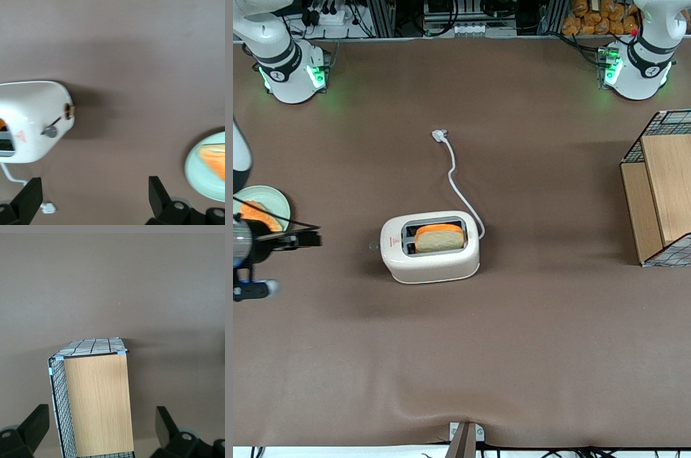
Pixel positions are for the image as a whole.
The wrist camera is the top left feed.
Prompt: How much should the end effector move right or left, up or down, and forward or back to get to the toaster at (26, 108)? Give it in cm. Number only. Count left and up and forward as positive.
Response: (13, 4, 16)

